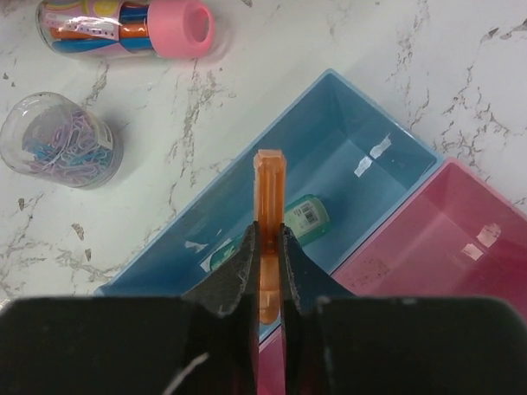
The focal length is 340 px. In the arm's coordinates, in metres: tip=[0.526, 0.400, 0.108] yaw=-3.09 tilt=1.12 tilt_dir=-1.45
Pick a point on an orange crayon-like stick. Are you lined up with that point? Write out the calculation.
Orange crayon-like stick: pixel (267, 188)
Where the gripper would land, going straight down: (271, 235)
Offset right in the picture ≈ 0.002 m
Offset up in the picture ≈ 0.016 m
Picture right, in the arm's axes = (cos(yaw), sin(yaw)) = (cos(-3.09), sin(-3.09)) = (-0.999, -0.052)
Picture up, in the arm's axes = (-sin(yaw), cos(yaw)) = (0.052, -0.999)
Move = offset right * picture right + offset up * picture up = 0.002 * (-0.999, -0.052) + 0.016 * (0.052, -0.999) = (-0.001, -0.016) m
New position = tip + move = (0.526, 0.400) + (-0.001, -0.016) = (0.525, 0.384) m
Distance to move = sqrt((-0.001)^2 + (-0.016)^2) = 0.016 m
Lined up (within 0.02 m)? 0.016 < 0.02, so yes
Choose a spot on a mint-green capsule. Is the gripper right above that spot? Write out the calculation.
Mint-green capsule: pixel (305, 218)
Where the gripper would land, going straight down: (271, 235)
Offset right in the picture ≈ 0.012 m
Offset up in the picture ≈ 0.017 m
Picture right, in the arm's axes = (cos(yaw), sin(yaw)) = (cos(-3.09), sin(-3.09)) = (-0.999, -0.052)
Picture up, in the arm's axes = (-sin(yaw), cos(yaw)) = (0.052, -0.999)
Move = offset right * picture right + offset up * picture up = 0.012 * (-0.999, -0.052) + 0.017 * (0.052, -0.999) = (-0.011, -0.018) m
New position = tip + move = (0.526, 0.400) + (-0.011, -0.018) = (0.515, 0.382) m
Distance to move = sqrt((-0.011)^2 + (-0.018)^2) = 0.021 m
Lined up (within 0.02 m)? 0.021 >= 0.02, so no
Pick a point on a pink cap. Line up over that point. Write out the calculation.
Pink cap: pixel (172, 28)
Where the gripper would land, going straight down: (271, 235)
Offset right in the picture ≈ -0.078 m
Offset up in the picture ≈ 0.154 m
Picture right, in the arm's axes = (cos(yaw), sin(yaw)) = (cos(-3.09), sin(-3.09)) = (-0.999, -0.052)
Picture up, in the arm's axes = (-sin(yaw), cos(yaw)) = (0.052, -0.999)
Move = offset right * picture right + offset up * picture up = -0.078 * (-0.999, -0.052) + 0.154 * (0.052, -0.999) = (0.086, -0.150) m
New position = tip + move = (0.526, 0.400) + (0.086, -0.150) = (0.612, 0.250) m
Distance to move = sqrt(0.086^2 + (-0.150)^2) = 0.173 m
Lined up to begin with (within 0.02 m)? 0.173 >= 0.02, so no
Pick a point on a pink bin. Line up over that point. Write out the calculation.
Pink bin: pixel (467, 239)
Where the gripper would land, going straight down: (271, 235)
Offset right in the picture ≈ 0.110 m
Offset up in the picture ≈ 0.003 m
Picture right, in the arm's axes = (cos(yaw), sin(yaw)) = (cos(-3.09), sin(-3.09)) = (-0.999, -0.052)
Picture up, in the arm's axes = (-sin(yaw), cos(yaw)) = (0.052, -0.999)
Move = offset right * picture right + offset up * picture up = 0.110 * (-0.999, -0.052) + 0.003 * (0.052, -0.999) = (-0.110, -0.009) m
New position = tip + move = (0.526, 0.400) + (-0.110, -0.009) = (0.416, 0.391) m
Distance to move = sqrt((-0.110)^2 + (-0.009)^2) = 0.110 m
Lined up to begin with (within 0.02 m)? 0.110 >= 0.02, so no
